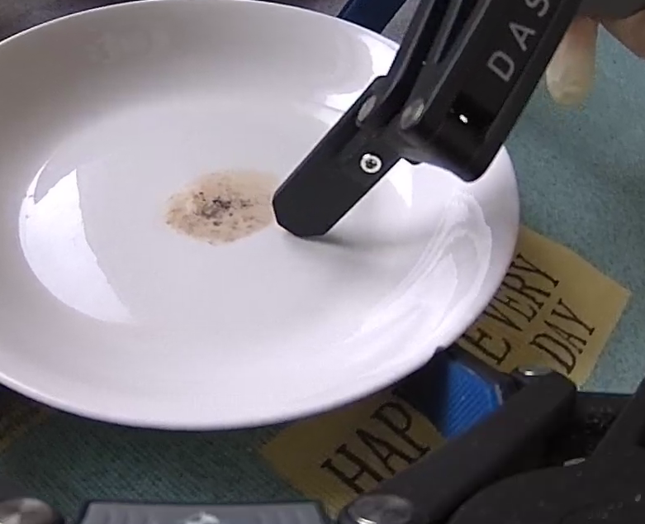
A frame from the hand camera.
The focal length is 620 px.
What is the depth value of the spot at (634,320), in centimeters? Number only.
18.1
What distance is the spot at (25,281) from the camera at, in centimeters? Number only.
15.1
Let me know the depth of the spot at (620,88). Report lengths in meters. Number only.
0.293
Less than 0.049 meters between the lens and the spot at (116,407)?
no
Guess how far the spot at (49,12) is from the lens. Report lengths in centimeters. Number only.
26.9
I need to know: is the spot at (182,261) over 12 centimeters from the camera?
yes
